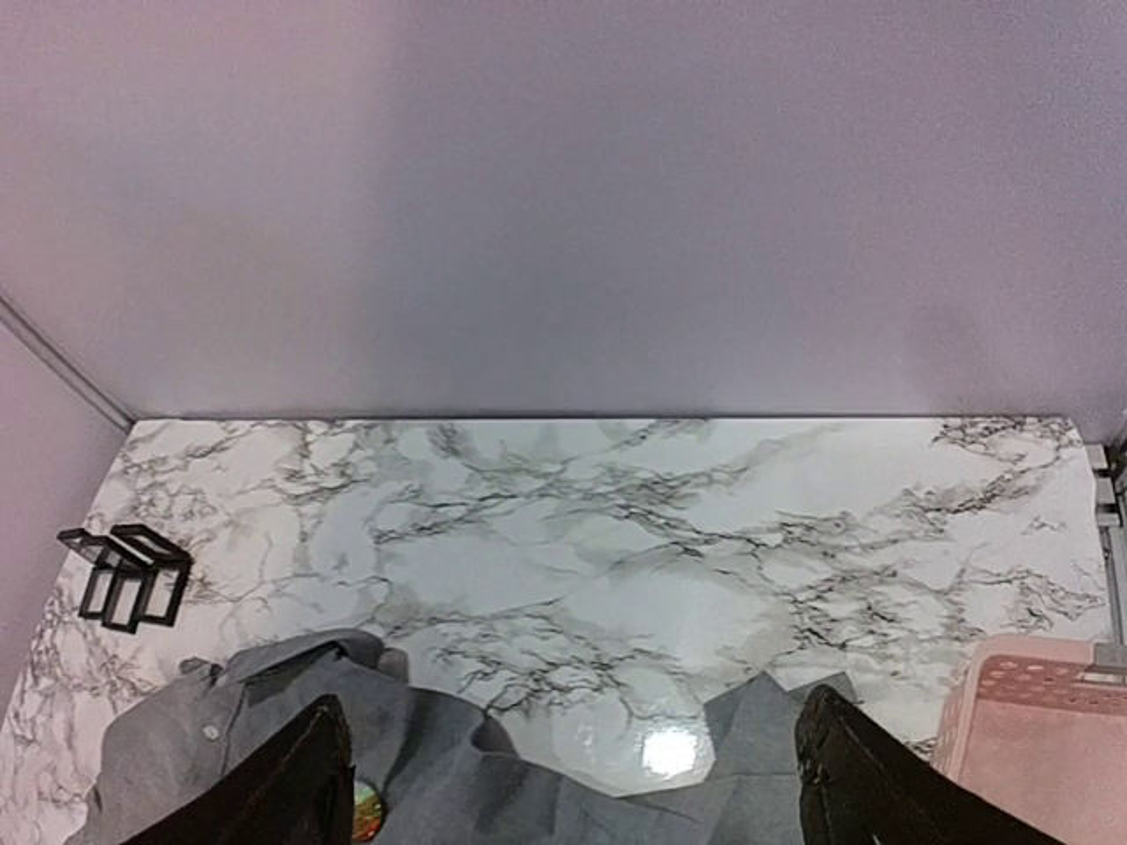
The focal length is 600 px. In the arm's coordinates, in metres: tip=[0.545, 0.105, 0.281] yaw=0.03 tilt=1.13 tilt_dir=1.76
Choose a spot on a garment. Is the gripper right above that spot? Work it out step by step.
Garment: pixel (444, 766)
Where the gripper would land: (723, 785)
Error right in the picture: about -0.157 m
Error up in the picture: about 0.017 m
Picture right, in the arm's axes = (cos(yaw), sin(yaw)) = (cos(0.03), sin(0.03)) = (1.000, 0.030)
Picture up, in the arm's axes = (-sin(yaw), cos(yaw)) = (-0.030, 1.000)
Move = error right * picture right + error up * picture up = -0.157 * (1.000, 0.030) + 0.017 * (-0.030, 1.000) = (-0.158, 0.012) m
Goal = tip + move = (0.545, 0.105) + (-0.158, 0.012) = (0.387, 0.117) m
Length of the move = sqrt((-0.158)^2 + 0.012^2) = 0.158 m
Lined up (within 0.02 m)? 0.158 >= 0.02, so no
